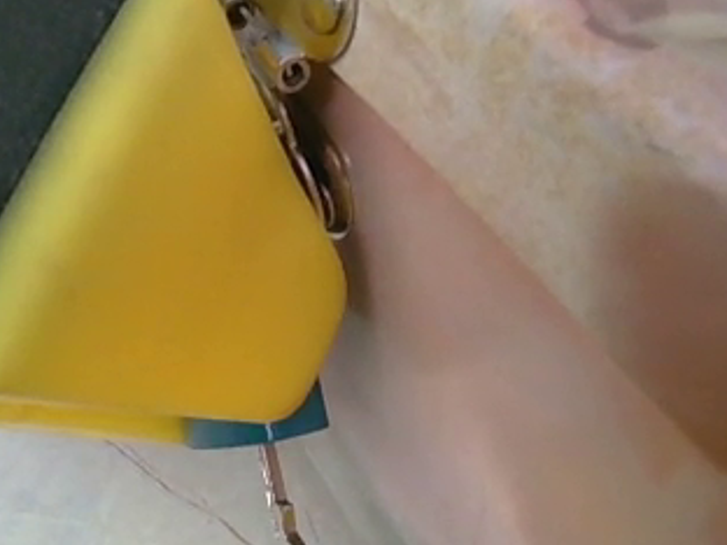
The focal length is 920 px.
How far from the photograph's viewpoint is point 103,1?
6.0 centimetres

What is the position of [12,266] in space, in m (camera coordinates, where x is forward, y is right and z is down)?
(0.055, -0.021, 0.000)

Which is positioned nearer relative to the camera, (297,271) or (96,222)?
(96,222)

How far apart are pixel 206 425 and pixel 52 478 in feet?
0.334

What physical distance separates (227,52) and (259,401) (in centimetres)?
3.0

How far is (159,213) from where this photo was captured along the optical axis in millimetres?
63

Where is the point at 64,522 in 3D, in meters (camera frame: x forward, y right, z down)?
(0.165, -0.055, 0.046)

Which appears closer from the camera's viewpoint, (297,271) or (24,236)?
(24,236)

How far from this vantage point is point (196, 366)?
0.070 meters

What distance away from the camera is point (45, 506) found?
0.166 metres

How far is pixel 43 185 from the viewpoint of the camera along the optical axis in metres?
0.056

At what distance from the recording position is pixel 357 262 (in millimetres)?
87

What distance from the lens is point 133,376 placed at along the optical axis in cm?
6.4

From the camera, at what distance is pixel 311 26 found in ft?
0.244

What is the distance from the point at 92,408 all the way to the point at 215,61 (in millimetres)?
26

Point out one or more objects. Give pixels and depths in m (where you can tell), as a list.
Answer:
- padlock (273,415): 0.082 m
- key (292,527)
